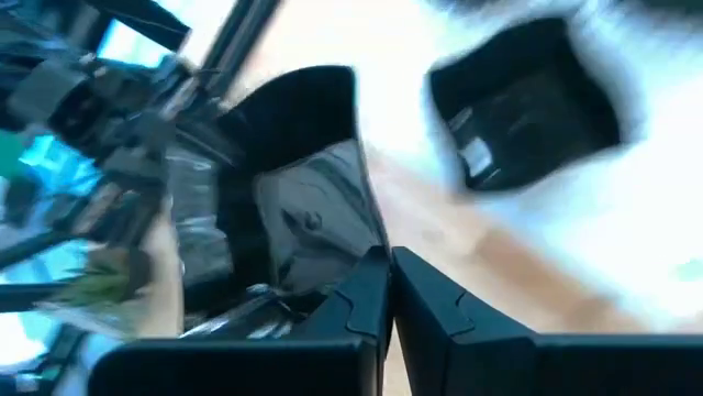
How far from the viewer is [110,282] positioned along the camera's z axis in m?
0.528

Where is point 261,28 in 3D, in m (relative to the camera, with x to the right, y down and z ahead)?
(-0.158, -0.278, 0.575)

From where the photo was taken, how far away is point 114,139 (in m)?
0.295

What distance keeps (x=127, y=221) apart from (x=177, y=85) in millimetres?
403

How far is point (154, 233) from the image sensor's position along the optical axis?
24.51 inches

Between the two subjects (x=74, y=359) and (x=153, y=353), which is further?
(x=74, y=359)

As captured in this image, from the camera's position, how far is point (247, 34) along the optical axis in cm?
57.7

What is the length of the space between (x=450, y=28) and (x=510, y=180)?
307 mm

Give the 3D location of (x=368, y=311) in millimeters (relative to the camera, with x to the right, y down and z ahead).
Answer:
(2, 21, 66)

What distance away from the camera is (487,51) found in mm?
200

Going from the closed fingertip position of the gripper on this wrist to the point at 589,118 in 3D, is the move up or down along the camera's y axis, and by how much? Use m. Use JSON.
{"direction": "up", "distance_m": 0.060}

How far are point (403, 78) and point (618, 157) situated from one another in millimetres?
242

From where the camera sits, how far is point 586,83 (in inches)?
7.30

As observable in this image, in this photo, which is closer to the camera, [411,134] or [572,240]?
[572,240]

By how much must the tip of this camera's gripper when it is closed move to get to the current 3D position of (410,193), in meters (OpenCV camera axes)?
(0.048, -0.025, 0.298)

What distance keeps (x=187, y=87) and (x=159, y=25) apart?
708 millimetres

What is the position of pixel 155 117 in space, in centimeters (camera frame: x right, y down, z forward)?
(-17.9, -7.2, 31.1)

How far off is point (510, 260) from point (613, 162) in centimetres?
12.7

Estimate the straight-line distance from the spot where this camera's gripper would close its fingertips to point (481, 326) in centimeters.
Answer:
5.0

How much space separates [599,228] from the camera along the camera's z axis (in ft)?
1.034

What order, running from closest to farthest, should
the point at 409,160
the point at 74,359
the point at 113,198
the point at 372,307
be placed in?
the point at 372,307 → the point at 113,198 → the point at 409,160 → the point at 74,359

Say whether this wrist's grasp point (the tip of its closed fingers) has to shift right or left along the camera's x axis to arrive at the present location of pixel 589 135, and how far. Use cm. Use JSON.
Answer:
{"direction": "right", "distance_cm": 10.6}

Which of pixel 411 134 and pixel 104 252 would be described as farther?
pixel 104 252

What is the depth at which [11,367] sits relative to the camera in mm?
687

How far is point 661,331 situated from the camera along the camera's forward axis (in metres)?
0.283

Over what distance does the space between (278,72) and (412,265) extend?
1.694 ft

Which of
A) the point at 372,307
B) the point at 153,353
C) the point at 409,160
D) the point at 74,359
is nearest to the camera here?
the point at 153,353
